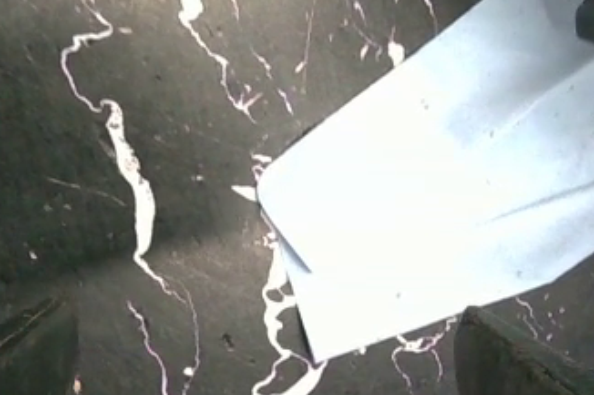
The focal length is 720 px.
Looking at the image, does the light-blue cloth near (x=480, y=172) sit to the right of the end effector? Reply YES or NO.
YES
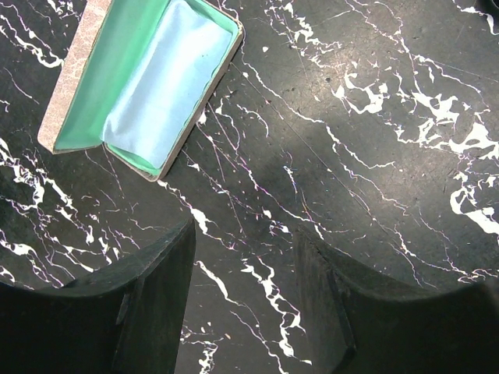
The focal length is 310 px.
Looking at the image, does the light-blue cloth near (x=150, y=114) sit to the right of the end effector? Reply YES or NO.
NO
